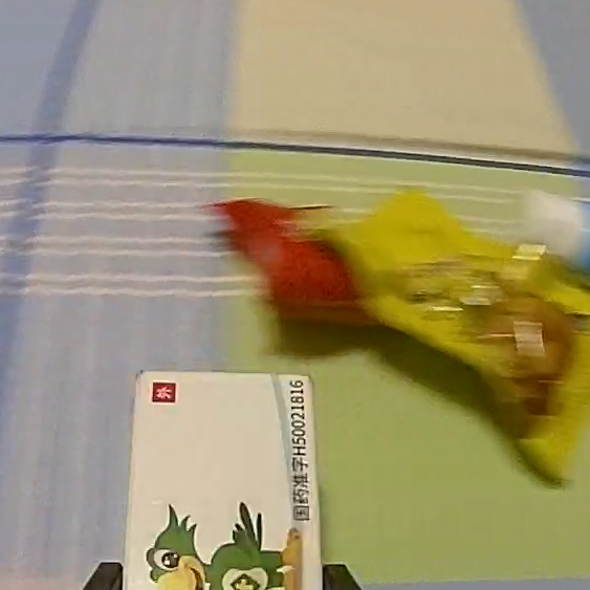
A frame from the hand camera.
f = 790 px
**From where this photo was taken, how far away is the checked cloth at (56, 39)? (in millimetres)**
322 millimetres

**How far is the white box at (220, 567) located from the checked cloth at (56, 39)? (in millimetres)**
273 millimetres

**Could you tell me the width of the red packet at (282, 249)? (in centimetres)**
2.2 centimetres

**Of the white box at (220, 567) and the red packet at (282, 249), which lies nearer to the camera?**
the white box

